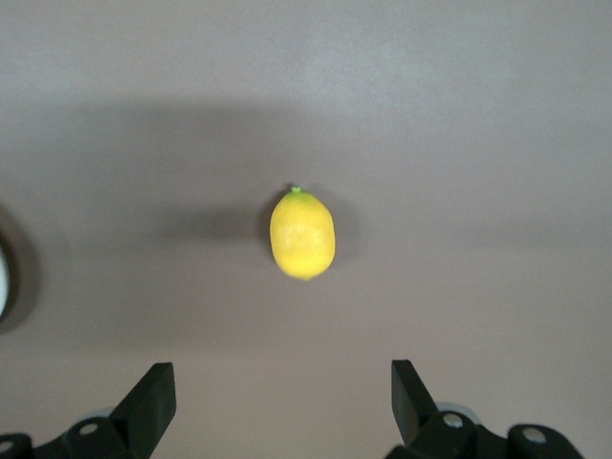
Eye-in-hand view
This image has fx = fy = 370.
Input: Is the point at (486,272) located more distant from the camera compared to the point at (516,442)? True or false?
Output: True.
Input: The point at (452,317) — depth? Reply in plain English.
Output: About 16.5 inches.
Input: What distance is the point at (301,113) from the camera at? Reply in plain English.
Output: 13.5 inches.
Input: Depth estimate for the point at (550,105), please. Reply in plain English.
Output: The depth is 13.7 inches.
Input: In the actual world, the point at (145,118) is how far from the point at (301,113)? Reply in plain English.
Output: Around 5.6 inches, point to point.
